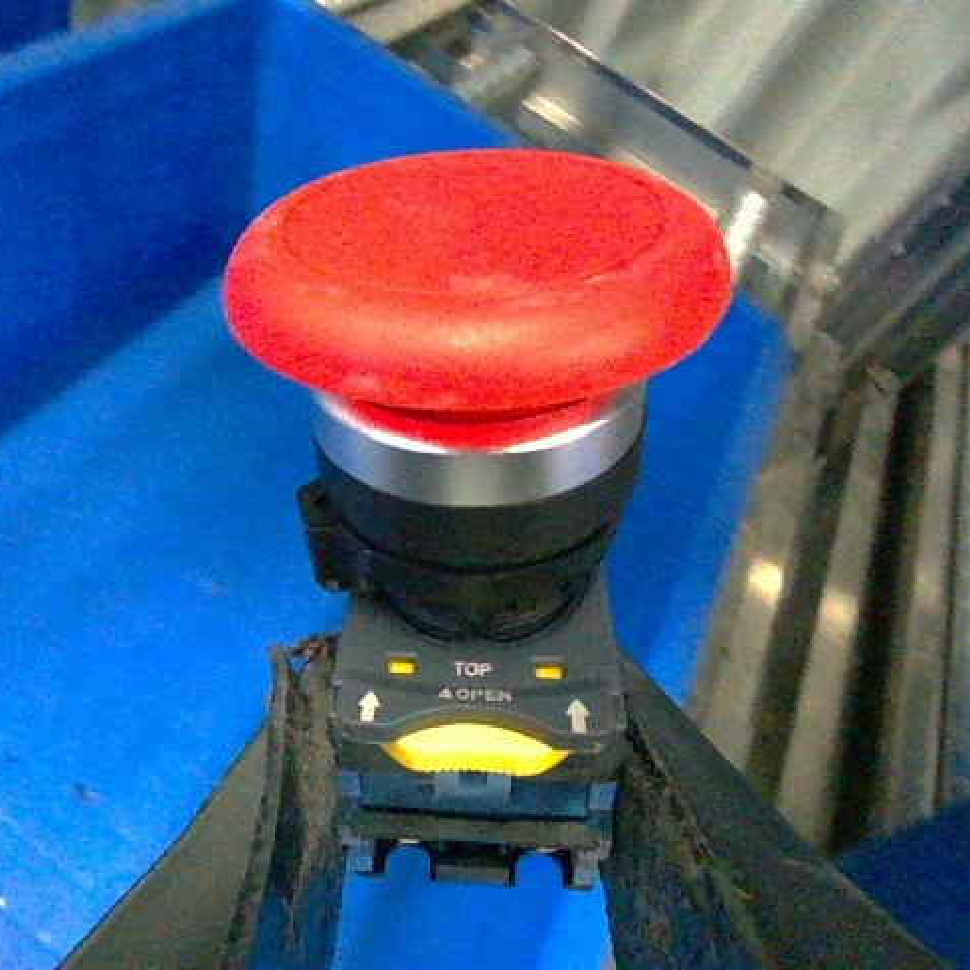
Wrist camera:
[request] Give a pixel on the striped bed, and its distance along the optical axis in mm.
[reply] not visible
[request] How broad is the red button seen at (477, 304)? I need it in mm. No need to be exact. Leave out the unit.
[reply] 43
